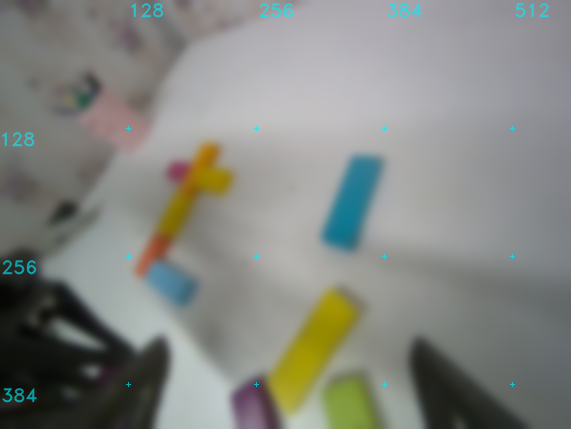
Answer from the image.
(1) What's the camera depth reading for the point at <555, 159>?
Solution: 17.9 centimetres
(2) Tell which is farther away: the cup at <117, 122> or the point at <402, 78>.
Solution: The cup at <117, 122>
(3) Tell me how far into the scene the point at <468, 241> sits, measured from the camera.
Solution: 18.3 centimetres
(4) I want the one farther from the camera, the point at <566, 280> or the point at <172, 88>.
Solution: The point at <172, 88>
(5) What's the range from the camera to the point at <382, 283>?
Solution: 19.9 centimetres
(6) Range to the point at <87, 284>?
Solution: 41.8 centimetres
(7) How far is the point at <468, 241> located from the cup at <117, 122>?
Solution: 63.6 centimetres
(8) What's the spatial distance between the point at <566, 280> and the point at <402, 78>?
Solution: 22.8 centimetres
